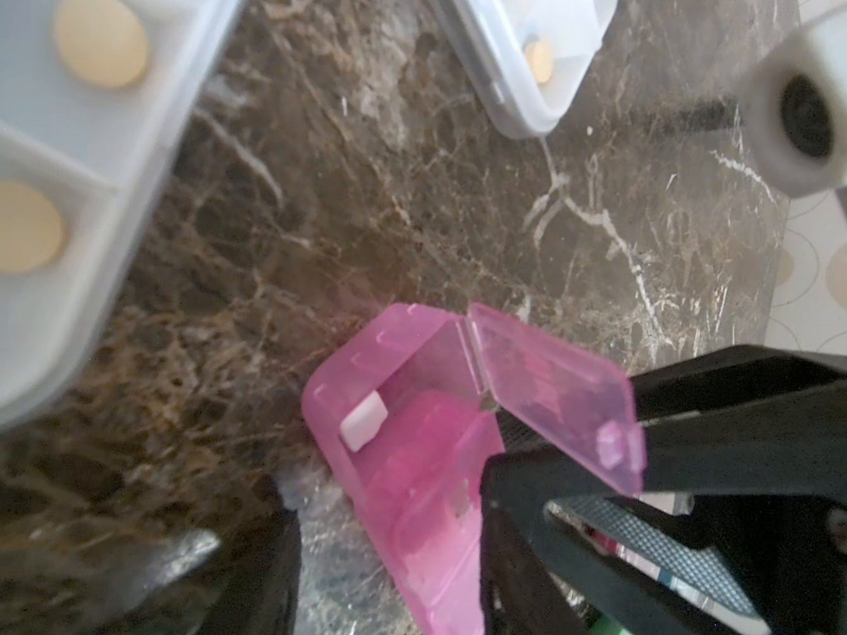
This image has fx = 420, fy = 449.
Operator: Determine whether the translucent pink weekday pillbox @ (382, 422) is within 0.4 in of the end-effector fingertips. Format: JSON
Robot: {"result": false}
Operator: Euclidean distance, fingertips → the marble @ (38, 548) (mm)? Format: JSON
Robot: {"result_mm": 64}
